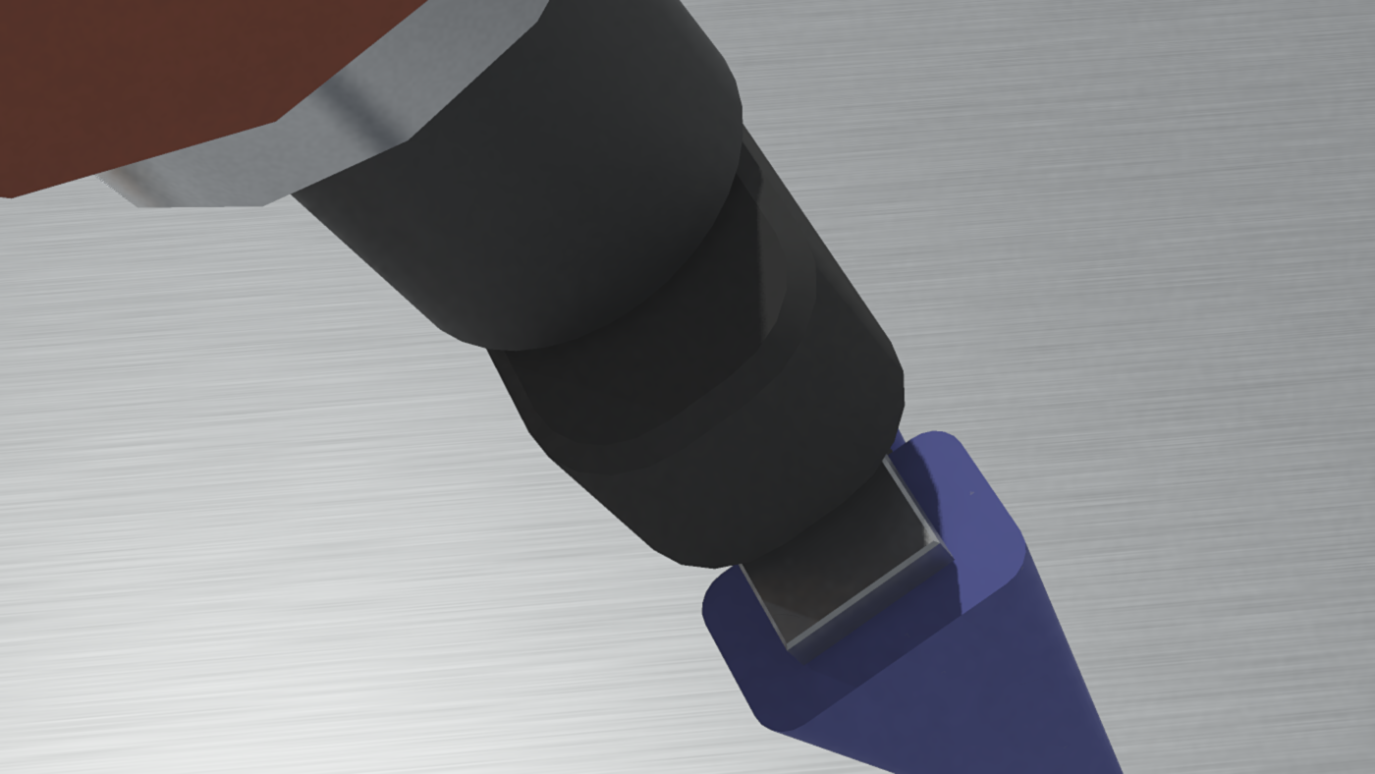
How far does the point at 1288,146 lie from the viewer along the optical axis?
41.40 inches

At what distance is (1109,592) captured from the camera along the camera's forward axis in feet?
2.648

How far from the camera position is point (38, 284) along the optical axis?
3.215 ft

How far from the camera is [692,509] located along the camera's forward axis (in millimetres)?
275

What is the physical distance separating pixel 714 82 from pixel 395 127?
0.061 m

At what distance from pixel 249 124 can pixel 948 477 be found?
0.420 feet

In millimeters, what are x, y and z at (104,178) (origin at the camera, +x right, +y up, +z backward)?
(-58, 21, -231)

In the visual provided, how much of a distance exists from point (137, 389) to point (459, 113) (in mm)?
705

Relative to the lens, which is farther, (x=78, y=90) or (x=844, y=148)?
(x=844, y=148)

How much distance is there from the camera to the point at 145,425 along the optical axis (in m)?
0.897

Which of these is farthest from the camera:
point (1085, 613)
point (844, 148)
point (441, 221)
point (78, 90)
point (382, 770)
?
point (844, 148)

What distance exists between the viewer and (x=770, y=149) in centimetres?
105.9

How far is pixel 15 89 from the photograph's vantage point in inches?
6.86

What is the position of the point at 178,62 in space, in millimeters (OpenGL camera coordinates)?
(-39, 25, -180)

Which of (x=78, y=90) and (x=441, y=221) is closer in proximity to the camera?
(x=78, y=90)

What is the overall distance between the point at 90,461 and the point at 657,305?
2.122 feet

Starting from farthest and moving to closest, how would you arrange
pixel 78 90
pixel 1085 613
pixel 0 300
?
1. pixel 0 300
2. pixel 1085 613
3. pixel 78 90

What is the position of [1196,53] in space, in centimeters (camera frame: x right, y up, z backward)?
(24.7, 16.2, -112.5)

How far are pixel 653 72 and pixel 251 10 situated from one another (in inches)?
3.26

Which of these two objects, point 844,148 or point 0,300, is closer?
point 0,300

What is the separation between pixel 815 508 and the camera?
0.930ft

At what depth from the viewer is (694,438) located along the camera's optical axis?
10.43 inches

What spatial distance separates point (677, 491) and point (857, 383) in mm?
25
